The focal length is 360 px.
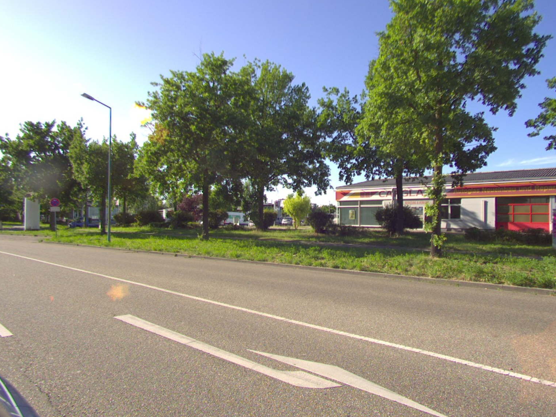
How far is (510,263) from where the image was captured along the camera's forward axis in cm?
1050

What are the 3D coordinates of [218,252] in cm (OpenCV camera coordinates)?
(-253, 186, 1584)

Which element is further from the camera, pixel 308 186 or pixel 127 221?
pixel 127 221

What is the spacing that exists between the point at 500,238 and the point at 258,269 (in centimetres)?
1319

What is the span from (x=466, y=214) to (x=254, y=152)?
20529 mm

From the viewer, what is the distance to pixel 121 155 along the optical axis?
91.7 feet

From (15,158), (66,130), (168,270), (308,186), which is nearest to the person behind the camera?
(168,270)

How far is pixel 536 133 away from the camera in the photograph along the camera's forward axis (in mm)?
16746

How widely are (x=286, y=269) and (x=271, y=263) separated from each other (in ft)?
3.39

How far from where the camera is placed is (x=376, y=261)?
1169cm

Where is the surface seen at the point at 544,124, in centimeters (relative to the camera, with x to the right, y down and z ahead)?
(1316, -402, 1739)

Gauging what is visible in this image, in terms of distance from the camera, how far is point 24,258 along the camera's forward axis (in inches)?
594

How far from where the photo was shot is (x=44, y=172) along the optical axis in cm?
3571

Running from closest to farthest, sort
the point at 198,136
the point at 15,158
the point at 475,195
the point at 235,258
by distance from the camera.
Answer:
the point at 235,258, the point at 198,136, the point at 475,195, the point at 15,158

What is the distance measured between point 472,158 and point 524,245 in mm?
4839

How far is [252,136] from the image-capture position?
20047 mm

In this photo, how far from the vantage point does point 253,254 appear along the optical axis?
48.4 ft

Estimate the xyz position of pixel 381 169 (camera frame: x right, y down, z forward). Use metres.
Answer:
(6.24, -2.28, 21.66)

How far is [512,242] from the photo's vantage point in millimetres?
17310

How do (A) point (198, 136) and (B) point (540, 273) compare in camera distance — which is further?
(A) point (198, 136)

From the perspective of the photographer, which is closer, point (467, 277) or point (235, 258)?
point (467, 277)

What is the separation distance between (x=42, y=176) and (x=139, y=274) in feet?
115

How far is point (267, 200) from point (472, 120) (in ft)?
33.6
